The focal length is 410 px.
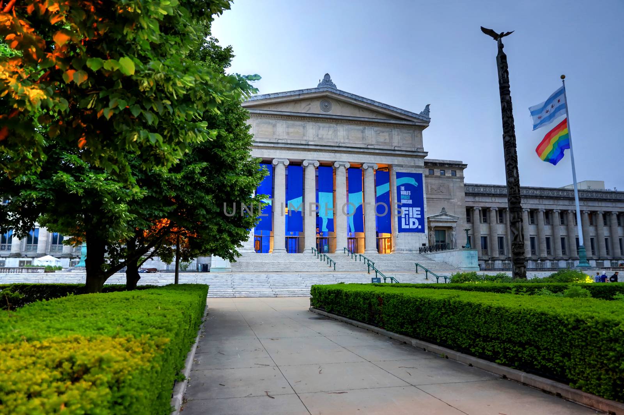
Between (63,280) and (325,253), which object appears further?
(325,253)

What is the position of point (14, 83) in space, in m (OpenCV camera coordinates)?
(-3.06, -1.27, 4.23)

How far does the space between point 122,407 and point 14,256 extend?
61.0 metres

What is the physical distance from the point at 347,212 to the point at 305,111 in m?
14.1

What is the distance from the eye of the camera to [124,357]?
10.1ft

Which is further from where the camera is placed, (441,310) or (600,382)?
(441,310)

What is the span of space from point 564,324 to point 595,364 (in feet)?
2.27

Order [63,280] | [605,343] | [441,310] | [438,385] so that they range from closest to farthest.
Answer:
[605,343], [438,385], [441,310], [63,280]

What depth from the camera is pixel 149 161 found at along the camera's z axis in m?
6.16

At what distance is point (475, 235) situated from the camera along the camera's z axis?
2391 inches

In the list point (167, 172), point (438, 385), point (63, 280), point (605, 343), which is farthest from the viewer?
point (63, 280)

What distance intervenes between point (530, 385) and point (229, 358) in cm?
543

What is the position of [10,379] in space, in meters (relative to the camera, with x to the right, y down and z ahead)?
(-1.80, 1.03, 2.46)

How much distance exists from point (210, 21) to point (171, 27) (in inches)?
29.0

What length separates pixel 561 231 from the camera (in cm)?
6531

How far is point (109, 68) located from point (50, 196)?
24.9 feet

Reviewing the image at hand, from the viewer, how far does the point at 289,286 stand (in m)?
28.6

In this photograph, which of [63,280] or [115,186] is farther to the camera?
[63,280]

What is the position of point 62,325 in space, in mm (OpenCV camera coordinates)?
(-2510, 1193, 4145)

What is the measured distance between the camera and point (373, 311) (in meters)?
12.3

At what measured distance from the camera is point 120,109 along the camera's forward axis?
4.69 metres

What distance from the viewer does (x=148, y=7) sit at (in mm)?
4352

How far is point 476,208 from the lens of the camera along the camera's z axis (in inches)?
2414
